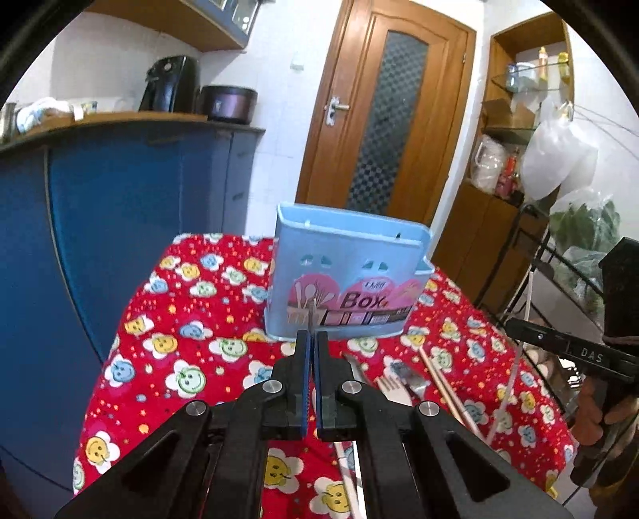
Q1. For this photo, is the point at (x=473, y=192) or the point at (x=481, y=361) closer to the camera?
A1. point at (x=481, y=361)

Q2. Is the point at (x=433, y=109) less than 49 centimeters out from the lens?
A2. No.

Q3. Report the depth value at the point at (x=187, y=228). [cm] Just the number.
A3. 79.9

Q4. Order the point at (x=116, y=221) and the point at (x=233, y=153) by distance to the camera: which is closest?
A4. point at (x=116, y=221)

